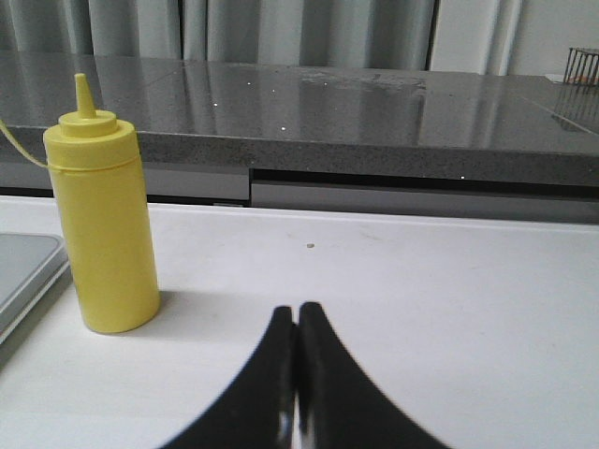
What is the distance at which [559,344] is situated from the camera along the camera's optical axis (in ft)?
1.255

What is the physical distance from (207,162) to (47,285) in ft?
0.789

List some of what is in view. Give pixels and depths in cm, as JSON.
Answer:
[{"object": "bottle", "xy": [101, 225], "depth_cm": 32.7}]

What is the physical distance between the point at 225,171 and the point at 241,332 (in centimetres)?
26.6

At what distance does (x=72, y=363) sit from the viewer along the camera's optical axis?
0.344 m

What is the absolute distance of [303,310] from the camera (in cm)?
10.8

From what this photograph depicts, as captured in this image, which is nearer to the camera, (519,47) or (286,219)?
(286,219)

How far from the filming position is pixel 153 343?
0.366m

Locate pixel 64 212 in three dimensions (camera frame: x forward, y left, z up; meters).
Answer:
(0.328, 0.164, 0.000)

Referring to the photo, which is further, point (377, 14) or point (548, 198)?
point (377, 14)

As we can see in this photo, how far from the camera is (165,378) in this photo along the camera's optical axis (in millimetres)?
335

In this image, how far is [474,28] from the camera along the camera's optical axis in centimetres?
105.3

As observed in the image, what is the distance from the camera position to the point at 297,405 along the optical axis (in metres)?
0.097

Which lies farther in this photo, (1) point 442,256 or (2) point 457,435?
(1) point 442,256

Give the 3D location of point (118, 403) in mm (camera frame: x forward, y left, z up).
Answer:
(314, 120, -128)

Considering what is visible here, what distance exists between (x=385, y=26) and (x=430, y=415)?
98.7 centimetres

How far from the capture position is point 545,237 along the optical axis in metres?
0.553

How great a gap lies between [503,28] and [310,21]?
1.428 ft
